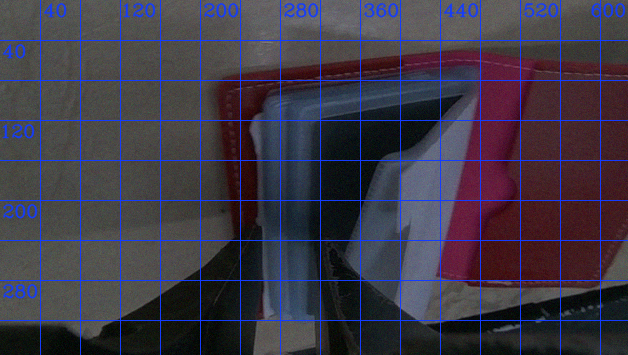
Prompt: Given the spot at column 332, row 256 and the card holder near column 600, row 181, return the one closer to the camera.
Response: spot at column 332, row 256

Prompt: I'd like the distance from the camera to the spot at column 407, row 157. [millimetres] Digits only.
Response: 114

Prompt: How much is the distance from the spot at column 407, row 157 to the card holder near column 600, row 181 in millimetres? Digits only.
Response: 93

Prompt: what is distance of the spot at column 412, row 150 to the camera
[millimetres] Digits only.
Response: 117

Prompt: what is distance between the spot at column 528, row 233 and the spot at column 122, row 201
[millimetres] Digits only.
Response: 148

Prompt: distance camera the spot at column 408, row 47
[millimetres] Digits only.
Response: 142

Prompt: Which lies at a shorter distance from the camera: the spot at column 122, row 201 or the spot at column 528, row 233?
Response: spot at column 122, row 201

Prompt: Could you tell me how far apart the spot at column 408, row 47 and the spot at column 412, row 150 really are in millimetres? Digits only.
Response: 42

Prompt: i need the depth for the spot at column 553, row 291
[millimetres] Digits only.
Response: 264

